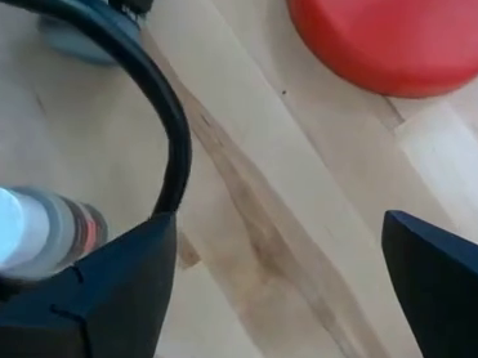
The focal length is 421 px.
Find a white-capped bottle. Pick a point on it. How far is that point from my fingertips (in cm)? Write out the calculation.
Where the fingertips would meet: pixel (291, 232), depth ≈ 10.9 cm
White-capped bottle: pixel (1, 227), depth ≈ 13.1 cm
Ahead = object depth - fingertip depth = 13.1 - 10.9 = 2.2 cm
Right of the fingertips ≈ -8.9 cm
Down from the fingertips ≈ 0.2 cm
Straight-line distance = √(ahead² + right² + down²) = √(2.2² + (-8.9)² + 0.2²) = 9.2 cm
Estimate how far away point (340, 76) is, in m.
0.254
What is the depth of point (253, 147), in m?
0.242
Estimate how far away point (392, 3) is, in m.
0.237
